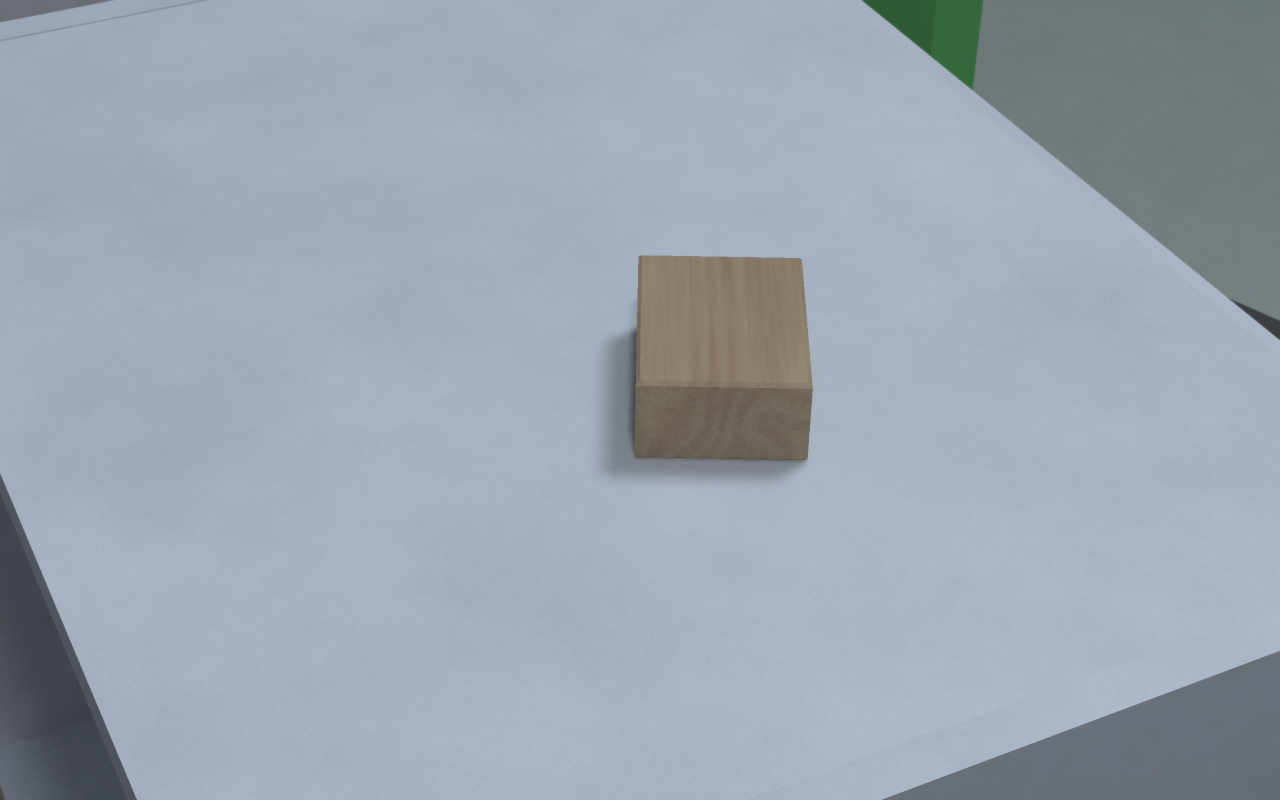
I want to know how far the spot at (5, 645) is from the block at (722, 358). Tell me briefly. Roughly 33.2 cm.
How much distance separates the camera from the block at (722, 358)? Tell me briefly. About 43.1 cm from the camera.
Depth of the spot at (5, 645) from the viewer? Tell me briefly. Roughly 67.6 cm.
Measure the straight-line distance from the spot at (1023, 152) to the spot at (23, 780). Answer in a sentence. It's about 36.6 cm.
